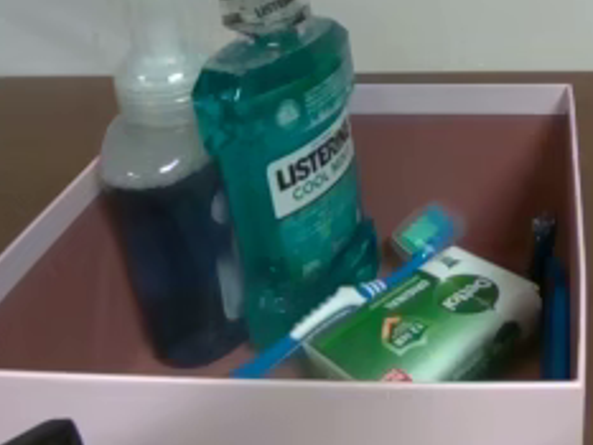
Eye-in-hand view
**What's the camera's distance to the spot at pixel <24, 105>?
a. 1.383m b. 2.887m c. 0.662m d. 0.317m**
c. 0.662m

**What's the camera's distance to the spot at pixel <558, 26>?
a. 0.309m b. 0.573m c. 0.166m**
b. 0.573m

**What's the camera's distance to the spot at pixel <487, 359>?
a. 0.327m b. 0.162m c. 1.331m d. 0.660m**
a. 0.327m

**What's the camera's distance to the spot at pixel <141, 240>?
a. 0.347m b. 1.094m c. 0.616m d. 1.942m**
a. 0.347m

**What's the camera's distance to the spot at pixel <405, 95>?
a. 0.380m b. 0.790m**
a. 0.380m

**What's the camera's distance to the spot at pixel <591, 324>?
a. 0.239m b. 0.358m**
b. 0.358m

